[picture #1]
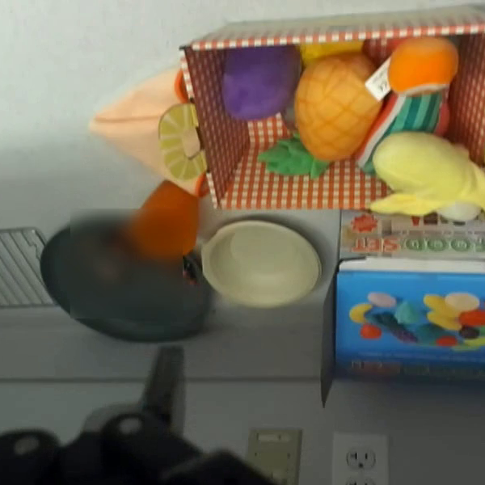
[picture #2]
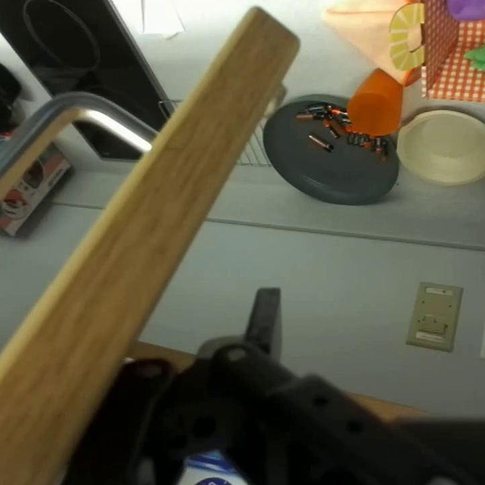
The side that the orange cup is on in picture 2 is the right.
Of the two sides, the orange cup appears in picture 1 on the left.
